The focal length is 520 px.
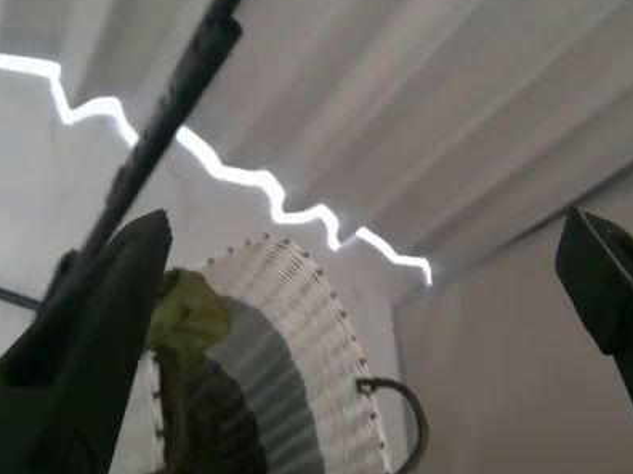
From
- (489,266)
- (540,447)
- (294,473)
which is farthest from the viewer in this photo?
(489,266)

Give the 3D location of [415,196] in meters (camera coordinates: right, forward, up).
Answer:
(0.277, 1.431, 0.113)

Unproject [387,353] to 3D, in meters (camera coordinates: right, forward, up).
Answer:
(0.197, 1.431, -0.322)

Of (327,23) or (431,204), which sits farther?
(431,204)

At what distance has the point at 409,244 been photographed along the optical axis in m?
1.614

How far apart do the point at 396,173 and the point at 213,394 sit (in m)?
0.735

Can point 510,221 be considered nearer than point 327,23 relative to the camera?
No

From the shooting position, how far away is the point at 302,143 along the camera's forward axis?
134.7 centimetres

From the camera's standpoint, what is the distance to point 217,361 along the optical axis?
927 mm

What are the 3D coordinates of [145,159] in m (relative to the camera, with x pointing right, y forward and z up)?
(-0.181, 0.551, 0.082)

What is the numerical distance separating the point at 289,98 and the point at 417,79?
30.1 centimetres

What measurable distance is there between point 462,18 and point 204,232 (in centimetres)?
75.3

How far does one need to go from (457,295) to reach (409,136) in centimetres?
44.5

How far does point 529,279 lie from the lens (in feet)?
4.042

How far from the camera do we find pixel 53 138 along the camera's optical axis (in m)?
1.161

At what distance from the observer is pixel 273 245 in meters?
0.771

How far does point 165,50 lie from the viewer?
113.1cm

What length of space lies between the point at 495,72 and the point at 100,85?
89.7 centimetres

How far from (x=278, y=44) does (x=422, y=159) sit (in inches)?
18.10

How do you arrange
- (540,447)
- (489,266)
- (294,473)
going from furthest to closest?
(489,266)
(540,447)
(294,473)

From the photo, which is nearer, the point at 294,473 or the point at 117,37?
the point at 294,473

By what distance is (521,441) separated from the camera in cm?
108.0

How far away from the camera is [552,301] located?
3.814 feet
